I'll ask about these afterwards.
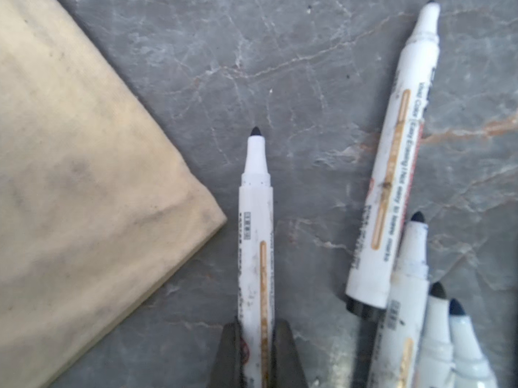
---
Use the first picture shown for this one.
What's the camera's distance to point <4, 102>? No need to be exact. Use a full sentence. From the look of it, point <4, 102> is 10 cm from the camera.
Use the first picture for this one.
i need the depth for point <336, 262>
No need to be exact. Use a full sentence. The distance between the camera and point <336, 262> comes out to 10 cm.
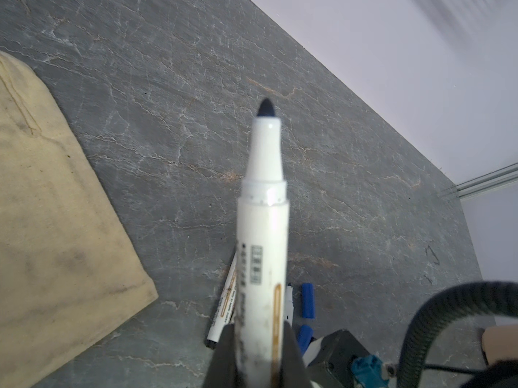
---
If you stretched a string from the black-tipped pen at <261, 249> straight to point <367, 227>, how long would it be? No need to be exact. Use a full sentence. The real-world distance between the black-tipped pen at <261, 249> and point <367, 227> is approximately 39 cm.
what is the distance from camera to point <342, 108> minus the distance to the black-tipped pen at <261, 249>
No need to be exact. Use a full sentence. Point <342, 108> sits deeper in the scene than the black-tipped pen at <261, 249>, by 45 cm.
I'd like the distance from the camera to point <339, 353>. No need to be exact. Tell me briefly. The distance from the camera to point <339, 353> is 16 cm.
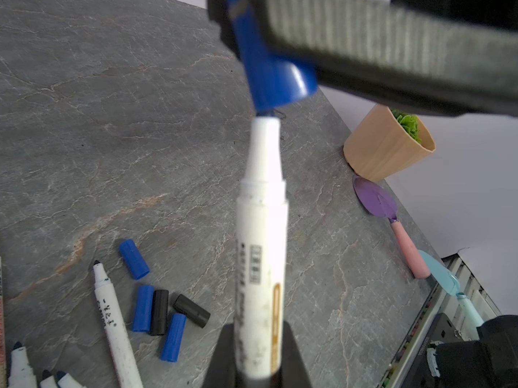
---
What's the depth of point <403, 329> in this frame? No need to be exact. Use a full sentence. From the viewpoint of this photo, point <403, 329> is 37 cm away.
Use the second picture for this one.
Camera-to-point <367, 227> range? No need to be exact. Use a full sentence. Seen from the camera, point <367, 227> lies at a depth of 40 cm.
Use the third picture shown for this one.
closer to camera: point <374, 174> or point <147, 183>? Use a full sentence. Looking at point <374, 174> and point <147, 183>, what sits nearer the lens is point <147, 183>.
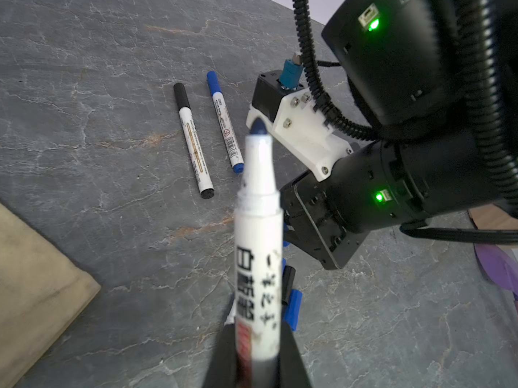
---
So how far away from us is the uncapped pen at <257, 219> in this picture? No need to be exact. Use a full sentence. Looking through the camera, the uncapped pen at <257, 219> is about 6 cm away.
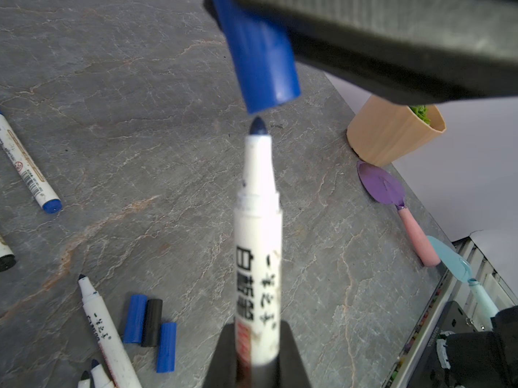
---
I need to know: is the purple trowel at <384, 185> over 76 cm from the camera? No
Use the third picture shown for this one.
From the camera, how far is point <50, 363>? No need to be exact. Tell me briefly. The camera is separated from point <50, 363> by 17 cm.
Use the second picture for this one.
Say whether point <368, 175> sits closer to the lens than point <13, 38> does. No
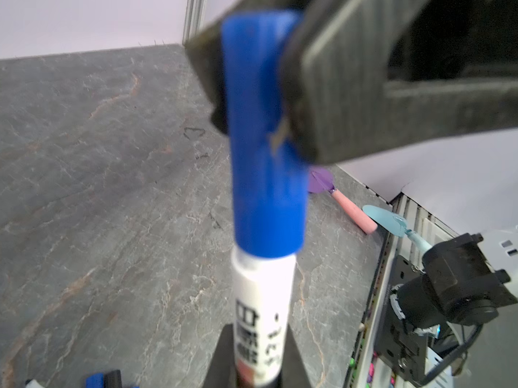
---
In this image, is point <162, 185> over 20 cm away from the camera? Yes
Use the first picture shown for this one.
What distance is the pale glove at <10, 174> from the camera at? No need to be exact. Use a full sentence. From the look of it, the pale glove at <10, 174> is 10 cm from the camera.
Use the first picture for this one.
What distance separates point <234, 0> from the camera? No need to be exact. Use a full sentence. The distance between the camera and point <234, 0> comes out to 11 cm.
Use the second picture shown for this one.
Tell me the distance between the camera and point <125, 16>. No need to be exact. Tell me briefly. Looking through the camera, point <125, 16> is about 29 cm away.
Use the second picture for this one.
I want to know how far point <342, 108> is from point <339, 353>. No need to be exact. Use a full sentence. Measured in 3D, the distance from point <342, 108> to point <339, 353> is 45 cm.
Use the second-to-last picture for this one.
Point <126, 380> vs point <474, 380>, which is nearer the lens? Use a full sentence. From the camera's viewpoint, the closer of point <126, 380> and point <474, 380> is point <126, 380>.
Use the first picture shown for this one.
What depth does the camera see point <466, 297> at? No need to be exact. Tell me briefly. Point <466, 297> appears at a camera distance of 10 cm.
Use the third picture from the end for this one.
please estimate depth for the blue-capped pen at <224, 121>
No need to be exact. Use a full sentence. The blue-capped pen at <224, 121> is at a depth of 29 cm.
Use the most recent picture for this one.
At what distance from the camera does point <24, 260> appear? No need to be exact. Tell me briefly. From the lens, point <24, 260> is about 25 cm away.
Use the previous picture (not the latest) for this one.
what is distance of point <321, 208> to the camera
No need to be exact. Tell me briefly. Point <321, 208> sits 38 cm from the camera.
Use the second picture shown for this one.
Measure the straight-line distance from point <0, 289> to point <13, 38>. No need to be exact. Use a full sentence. The segment joining point <0, 289> and point <13, 38> has a length of 20 cm.
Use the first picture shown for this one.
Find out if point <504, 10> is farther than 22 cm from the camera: No
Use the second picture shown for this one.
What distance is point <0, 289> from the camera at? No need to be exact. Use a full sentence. From where the picture was taken, point <0, 289> is about 15 cm away.
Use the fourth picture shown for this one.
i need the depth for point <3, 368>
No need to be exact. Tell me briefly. The distance from the camera to point <3, 368> is 14 cm.
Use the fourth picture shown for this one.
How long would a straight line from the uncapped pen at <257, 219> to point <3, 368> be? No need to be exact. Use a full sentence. distance from the uncapped pen at <257, 219> to point <3, 368> is roughly 20 cm
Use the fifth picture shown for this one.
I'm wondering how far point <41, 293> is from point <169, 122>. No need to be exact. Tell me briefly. Between point <169, 122> and point <41, 293>, the distance is 22 cm.
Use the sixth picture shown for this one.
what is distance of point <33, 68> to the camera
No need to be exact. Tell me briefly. In camera coordinates, point <33, 68> has a depth of 42 cm.
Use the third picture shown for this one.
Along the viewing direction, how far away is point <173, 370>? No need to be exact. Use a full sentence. From the look of it, point <173, 370> is 20 cm from the camera.
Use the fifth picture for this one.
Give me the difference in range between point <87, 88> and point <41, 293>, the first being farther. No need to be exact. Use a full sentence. The distance from the camera to point <87, 88> exceeds that to point <41, 293> by 10 cm.
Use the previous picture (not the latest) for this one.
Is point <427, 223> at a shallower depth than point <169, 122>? No
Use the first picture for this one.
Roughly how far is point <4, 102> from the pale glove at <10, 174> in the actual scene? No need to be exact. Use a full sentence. From point <4, 102> to the pale glove at <10, 174> it is 3 cm.
